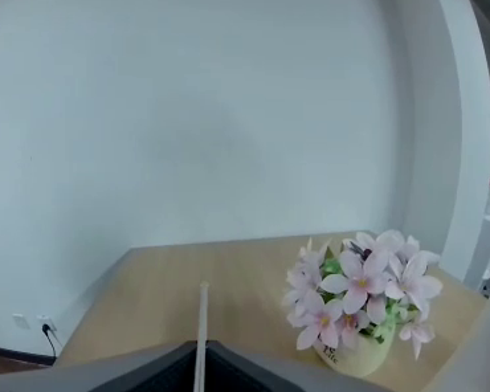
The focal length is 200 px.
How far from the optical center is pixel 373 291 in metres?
0.15

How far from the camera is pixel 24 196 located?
0.49 meters

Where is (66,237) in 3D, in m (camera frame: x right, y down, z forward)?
(-0.655, 0.124, 0.550)

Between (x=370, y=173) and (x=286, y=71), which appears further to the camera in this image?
(x=370, y=173)

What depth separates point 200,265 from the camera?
51.3 centimetres

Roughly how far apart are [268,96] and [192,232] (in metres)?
0.53

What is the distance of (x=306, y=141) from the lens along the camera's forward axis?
2.371 ft

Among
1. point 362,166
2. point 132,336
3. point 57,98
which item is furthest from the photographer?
point 362,166

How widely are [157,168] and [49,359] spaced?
4.271ft

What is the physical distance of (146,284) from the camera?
0.41 meters

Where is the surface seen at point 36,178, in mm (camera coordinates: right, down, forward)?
(-734, -115, 499)

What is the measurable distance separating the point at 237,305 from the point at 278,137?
54.8 cm

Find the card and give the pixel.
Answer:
(202,364)

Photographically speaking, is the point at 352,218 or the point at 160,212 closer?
the point at 160,212

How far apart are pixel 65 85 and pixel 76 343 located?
30.68 inches

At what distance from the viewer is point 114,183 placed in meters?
0.58

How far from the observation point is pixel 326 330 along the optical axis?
165 mm

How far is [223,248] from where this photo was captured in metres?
0.63
